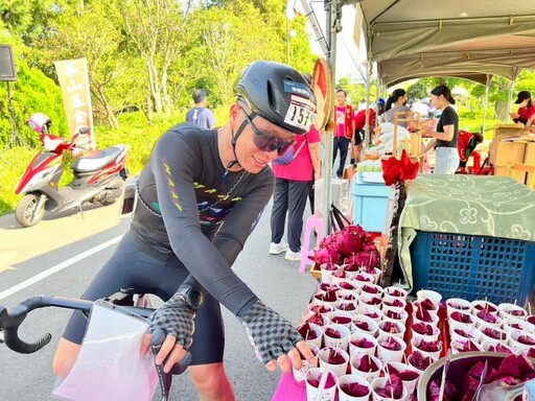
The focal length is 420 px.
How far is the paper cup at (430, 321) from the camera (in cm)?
184.4
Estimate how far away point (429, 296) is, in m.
2.057
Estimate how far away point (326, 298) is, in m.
1.990
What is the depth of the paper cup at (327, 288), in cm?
211.7
